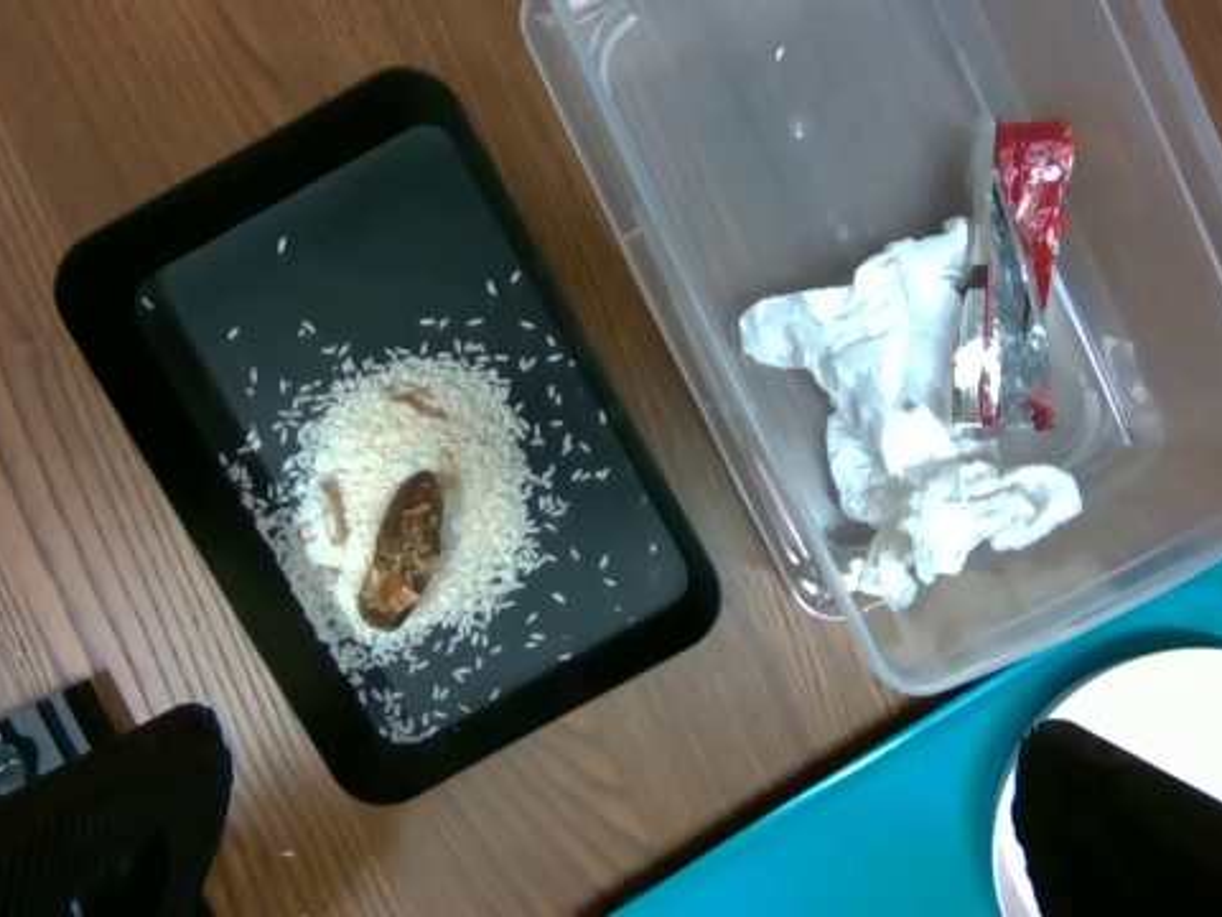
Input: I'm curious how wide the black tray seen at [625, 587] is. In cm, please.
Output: 19.3 cm
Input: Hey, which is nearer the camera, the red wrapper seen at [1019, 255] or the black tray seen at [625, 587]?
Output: the red wrapper
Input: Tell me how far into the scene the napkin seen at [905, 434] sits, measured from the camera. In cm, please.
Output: 33.7 cm
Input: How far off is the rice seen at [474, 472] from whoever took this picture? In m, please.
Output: 0.378 m
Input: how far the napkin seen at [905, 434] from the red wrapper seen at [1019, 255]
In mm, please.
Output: 85 mm
